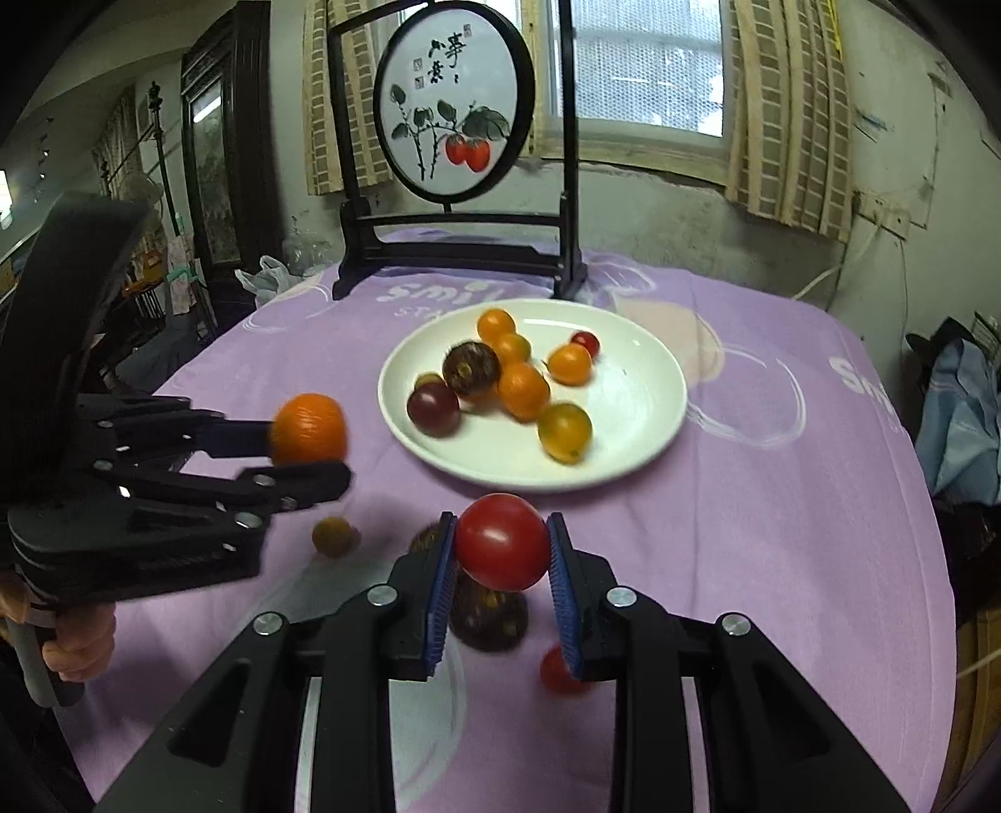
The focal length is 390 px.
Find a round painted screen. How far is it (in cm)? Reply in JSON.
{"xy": [454, 113], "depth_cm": 35.3}
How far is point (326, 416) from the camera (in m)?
0.15
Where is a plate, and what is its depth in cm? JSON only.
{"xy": [645, 432], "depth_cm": 28.3}
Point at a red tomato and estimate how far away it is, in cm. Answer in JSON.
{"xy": [501, 541], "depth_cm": 10.3}
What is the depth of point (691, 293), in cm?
44.7
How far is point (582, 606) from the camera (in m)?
0.07
